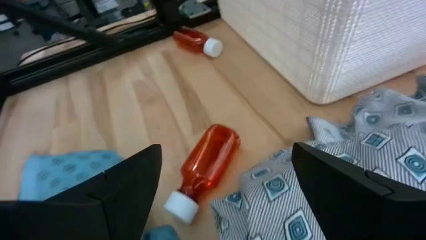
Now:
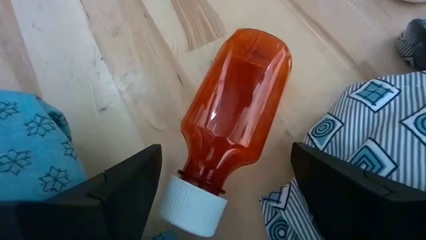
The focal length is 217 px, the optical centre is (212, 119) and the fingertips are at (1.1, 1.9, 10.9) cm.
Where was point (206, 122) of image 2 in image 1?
[192, 168]
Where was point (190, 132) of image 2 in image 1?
[182, 172]
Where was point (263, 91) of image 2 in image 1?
[223, 154]
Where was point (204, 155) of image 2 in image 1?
[189, 182]
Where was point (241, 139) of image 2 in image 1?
[209, 176]
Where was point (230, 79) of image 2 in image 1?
[207, 148]
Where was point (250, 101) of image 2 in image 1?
[216, 158]
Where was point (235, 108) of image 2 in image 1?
[208, 161]
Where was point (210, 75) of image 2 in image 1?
[195, 147]
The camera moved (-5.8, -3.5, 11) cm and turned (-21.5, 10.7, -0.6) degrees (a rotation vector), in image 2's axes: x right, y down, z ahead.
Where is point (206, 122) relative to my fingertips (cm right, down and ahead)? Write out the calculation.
In image 1: (192, 168)
Lens distortion: small
With the camera's turn undone = (192, 168) rotated by (21.5, -10.7, 0.6) degrees = (150, 85)
Shift in x = 150 − 206 = -56 px
Pixels from centre = 150 − 212 = -62 px
Depth = (focal length × move right − pixels from centre × move ahead) ÷ shift = (217 × (-5.8) − (-62) × 11) ÷ (-56) = (-1258.6 − (-682)) ÷ (-56) = -576.6 ÷ (-56) = 10.3 cm
Right of the camera = (x − centre x) × depth ÷ focal length = (206 − 212) × 10.3 ÷ 217 = -0.3 cm
Down from the camera = (y − centre y) × depth ÷ focal length = (122 − 119) × 10.3 ÷ 217 = 0.1 cm
From the fingertips = (right, down, depth) − fingertips = (-0.3, 0.1, 10.3) − (1.1, 1.9, 10.9) = (-1.4, -1.8, -0.6) cm
Between the fingers? no
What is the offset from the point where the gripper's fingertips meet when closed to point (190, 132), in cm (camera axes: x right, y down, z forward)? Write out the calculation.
In image 1: (182, 172)
Lens distortion: small
With the camera's turn undone = (182, 172) rotated by (21.5, -10.7, 0.6) degrees = (140, 89)
Shift in x = 140 − 190 = -50 px
Pixels from centre = 140 − 212 = -72 px
Depth = (focal length × move right − pixels from centre × move ahead) ÷ shift = (217 × (-5.8) − (-72) × 11) ÷ (-50) = (-1258.6 − (-792)) ÷ (-50) = -466.6 ÷ (-50) = 9.3 cm
Right of the camera = (x − centre x) × depth ÷ focal length = (190 − 212) × 9.3 ÷ 217 = -0.9 cm
Down from the camera = (y − centre y) × depth ÷ focal length = (132 − 119) × 9.3 ÷ 217 = 0.6 cm
From the fingertips = (right, down, depth) − fingertips = (-0.9, 0.6, 9.3) − (1.1, 1.9, 10.9) = (-2.0, -1.3, -1.6) cm
Between the fingers? maybe
